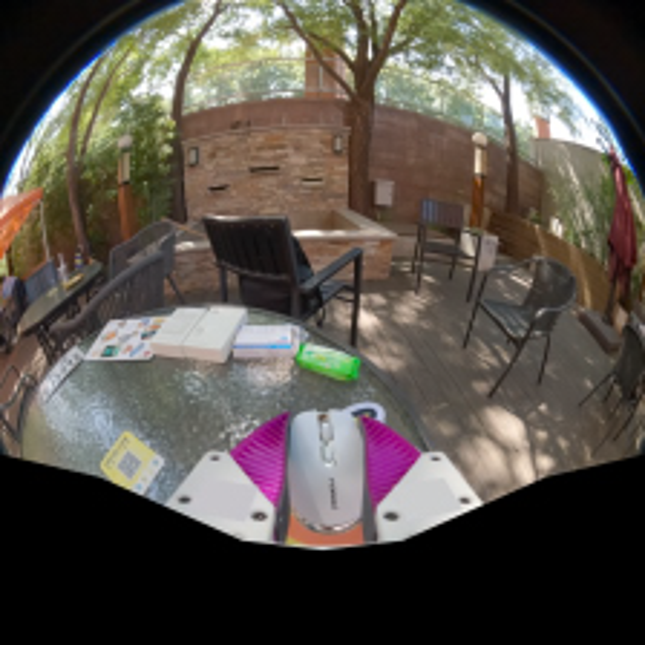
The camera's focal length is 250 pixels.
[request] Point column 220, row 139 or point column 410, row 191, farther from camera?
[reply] point column 410, row 191
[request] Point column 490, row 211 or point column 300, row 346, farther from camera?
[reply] point column 490, row 211
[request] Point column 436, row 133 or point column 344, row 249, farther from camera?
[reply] point column 436, row 133
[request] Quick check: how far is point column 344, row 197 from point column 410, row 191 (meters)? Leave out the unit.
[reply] 1.34
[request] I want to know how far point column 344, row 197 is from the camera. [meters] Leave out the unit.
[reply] 3.66
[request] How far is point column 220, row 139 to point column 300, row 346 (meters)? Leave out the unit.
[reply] 3.99
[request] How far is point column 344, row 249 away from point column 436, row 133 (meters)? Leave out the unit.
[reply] 3.59
